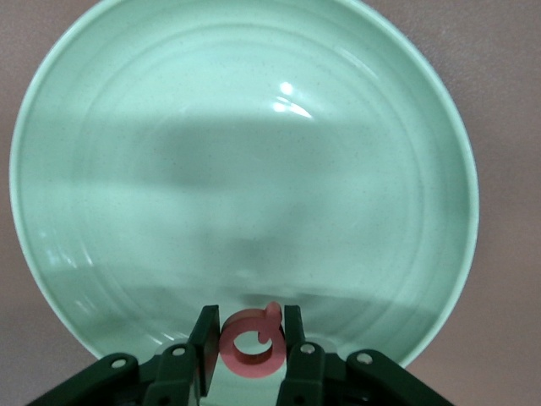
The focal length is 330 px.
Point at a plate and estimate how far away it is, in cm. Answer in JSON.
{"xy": [245, 169], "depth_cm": 15.1}
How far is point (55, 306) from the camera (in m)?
0.159
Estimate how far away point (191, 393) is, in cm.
9.1
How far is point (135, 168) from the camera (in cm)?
15.7
